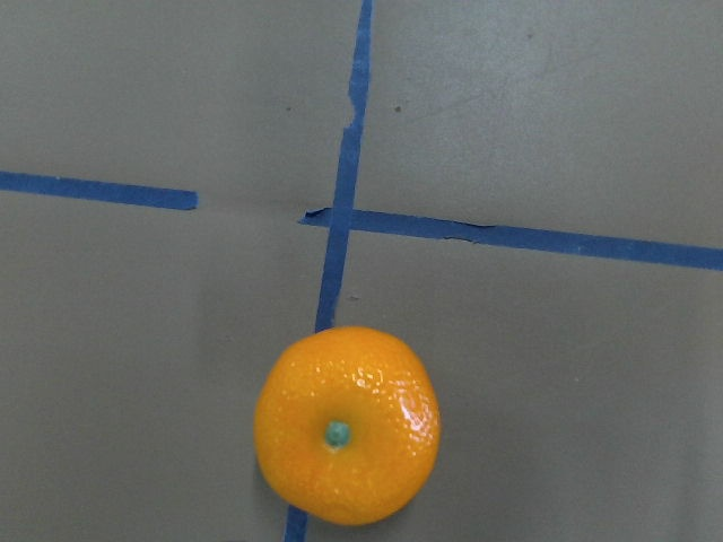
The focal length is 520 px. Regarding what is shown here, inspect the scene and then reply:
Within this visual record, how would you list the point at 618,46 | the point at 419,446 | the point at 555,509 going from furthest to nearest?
the point at 618,46 → the point at 555,509 → the point at 419,446

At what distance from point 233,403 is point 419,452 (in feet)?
0.327

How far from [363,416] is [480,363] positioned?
0.252ft

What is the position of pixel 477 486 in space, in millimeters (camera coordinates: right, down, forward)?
(51, 97, 235)

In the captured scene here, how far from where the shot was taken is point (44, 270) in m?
0.262

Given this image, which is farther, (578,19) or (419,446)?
(578,19)

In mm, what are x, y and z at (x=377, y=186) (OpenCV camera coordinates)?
(7, -40, 254)

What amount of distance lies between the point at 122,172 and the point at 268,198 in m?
0.077

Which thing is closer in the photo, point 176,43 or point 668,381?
point 668,381

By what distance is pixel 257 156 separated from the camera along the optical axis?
26.1 cm

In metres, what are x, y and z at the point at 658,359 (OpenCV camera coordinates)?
(0.133, 0.041, 0.236)

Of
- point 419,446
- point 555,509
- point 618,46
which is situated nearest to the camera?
point 419,446

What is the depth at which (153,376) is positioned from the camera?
25.1 cm

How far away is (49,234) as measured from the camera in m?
0.264

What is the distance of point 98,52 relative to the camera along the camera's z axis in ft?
0.899

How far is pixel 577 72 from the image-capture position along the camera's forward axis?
0.832 ft

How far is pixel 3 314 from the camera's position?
0.855 feet

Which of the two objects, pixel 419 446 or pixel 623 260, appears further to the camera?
pixel 623 260

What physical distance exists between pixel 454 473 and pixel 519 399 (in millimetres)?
45

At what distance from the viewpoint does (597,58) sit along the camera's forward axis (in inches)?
10.00

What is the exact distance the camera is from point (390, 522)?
0.235 meters

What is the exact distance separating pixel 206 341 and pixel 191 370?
15mm

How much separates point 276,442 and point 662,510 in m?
0.173
